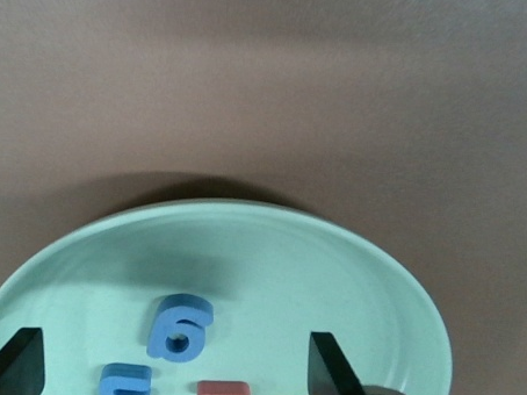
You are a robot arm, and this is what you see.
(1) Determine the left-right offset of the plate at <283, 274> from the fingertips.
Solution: 4.3 centimetres to the right
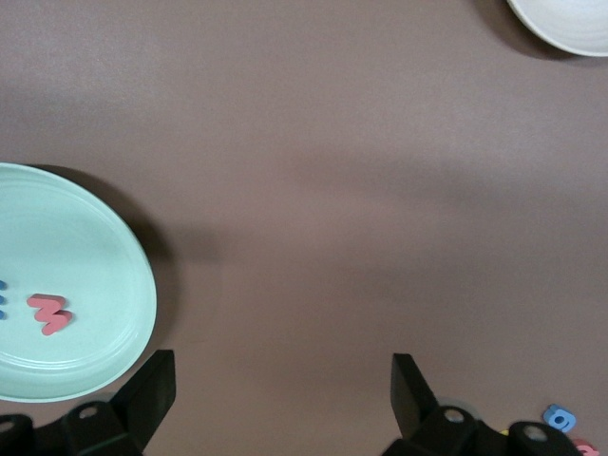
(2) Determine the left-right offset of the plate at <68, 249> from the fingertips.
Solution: 18.2 centimetres to the left
